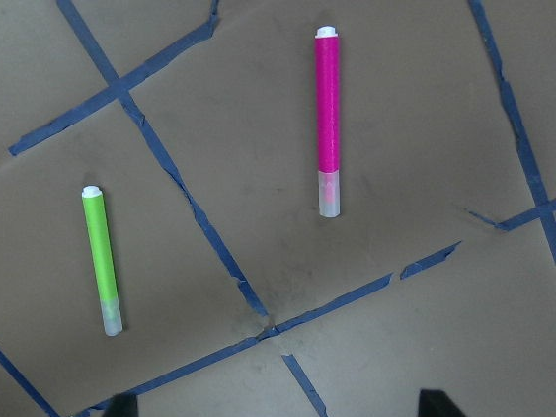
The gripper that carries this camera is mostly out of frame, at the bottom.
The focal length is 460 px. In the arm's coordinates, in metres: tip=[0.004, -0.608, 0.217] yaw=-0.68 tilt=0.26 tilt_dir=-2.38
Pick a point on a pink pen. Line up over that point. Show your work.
Pink pen: at (326, 40)
Going straight down, the gripper lands at: (265, 217)
Error right in the image ≈ 0.041 m
Error up in the image ≈ 0.128 m
Image right, in the arm's axes = (cos(yaw), sin(yaw)) = (cos(-0.68), sin(-0.68)) = (0.778, -0.629)
Image up, in the arm's axes = (-sin(yaw), cos(yaw)) = (0.629, 0.778)
Move = error right × image right + error up × image up = 0.041 × (0.778, -0.629) + 0.128 × (0.629, 0.778) = (0.112, 0.074) m
New position = tip + move = (0.004, -0.608) + (0.112, 0.074) = (0.116, -0.534) m
Distance to move = √(0.112² + 0.074²) = 0.134 m
Already lined up (within 0.02 m)? 0.134 ≥ 0.02, so no
